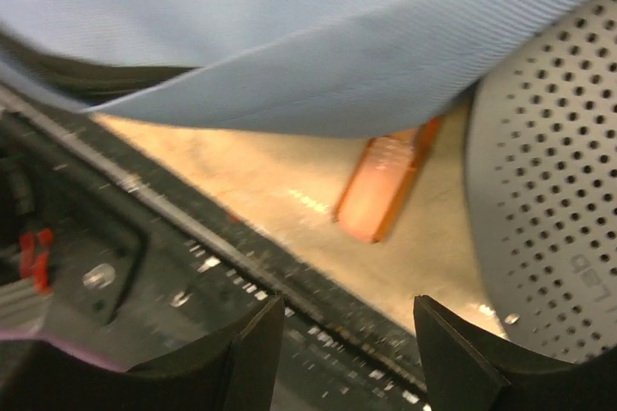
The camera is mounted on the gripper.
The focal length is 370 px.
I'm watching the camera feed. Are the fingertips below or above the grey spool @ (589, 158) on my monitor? below
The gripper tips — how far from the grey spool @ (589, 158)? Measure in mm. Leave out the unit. 113
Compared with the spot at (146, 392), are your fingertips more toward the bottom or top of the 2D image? top
